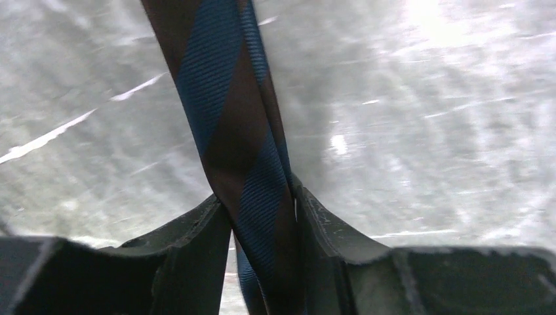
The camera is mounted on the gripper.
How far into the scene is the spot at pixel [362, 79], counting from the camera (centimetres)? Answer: 12.2 cm
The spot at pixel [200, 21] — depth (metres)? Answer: 0.110 m
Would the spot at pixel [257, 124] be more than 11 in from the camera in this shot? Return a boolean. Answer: false
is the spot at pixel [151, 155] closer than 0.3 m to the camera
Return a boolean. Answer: true
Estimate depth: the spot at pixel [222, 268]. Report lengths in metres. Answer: 0.116 m
